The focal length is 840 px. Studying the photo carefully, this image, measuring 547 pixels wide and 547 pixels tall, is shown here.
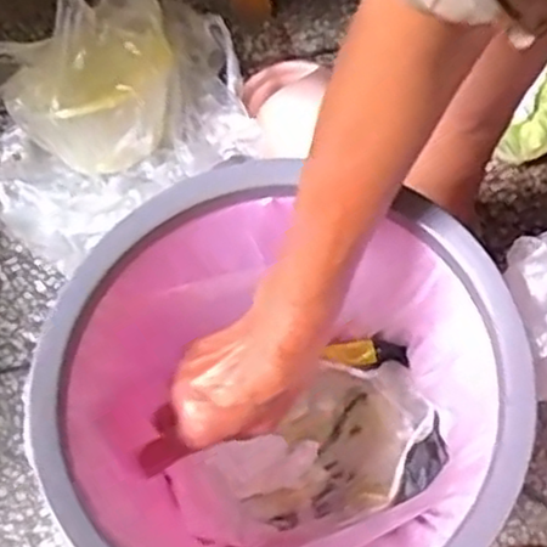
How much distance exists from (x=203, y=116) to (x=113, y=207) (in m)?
0.112

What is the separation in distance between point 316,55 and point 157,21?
0.624 feet

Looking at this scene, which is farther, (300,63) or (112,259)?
(300,63)

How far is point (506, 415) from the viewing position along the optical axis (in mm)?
437

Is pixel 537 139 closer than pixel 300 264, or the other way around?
pixel 300 264

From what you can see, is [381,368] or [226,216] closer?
[226,216]

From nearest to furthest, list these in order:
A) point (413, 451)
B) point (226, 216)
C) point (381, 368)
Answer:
point (226, 216) < point (413, 451) < point (381, 368)

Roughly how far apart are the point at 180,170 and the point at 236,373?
26.9 centimetres

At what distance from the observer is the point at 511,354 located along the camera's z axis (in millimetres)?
450

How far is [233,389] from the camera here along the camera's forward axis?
1.657 feet

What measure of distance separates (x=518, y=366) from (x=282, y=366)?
0.437 feet

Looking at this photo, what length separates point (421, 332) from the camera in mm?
560

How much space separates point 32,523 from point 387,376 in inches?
12.91

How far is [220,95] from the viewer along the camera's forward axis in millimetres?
757

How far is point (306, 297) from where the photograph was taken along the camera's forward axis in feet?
1.525

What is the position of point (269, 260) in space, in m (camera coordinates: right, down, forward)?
(-0.003, -0.008, 0.535)

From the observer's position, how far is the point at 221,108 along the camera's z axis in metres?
0.743

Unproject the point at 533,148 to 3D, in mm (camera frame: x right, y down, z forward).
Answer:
(242, -116, 788)

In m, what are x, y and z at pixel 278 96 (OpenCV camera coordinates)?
(0.005, -0.159, 0.766)

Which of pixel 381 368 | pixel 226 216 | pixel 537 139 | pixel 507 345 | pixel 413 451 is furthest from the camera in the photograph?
pixel 537 139

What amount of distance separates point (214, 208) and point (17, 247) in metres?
0.352

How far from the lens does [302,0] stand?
2.850 feet

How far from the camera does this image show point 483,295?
18.17 inches
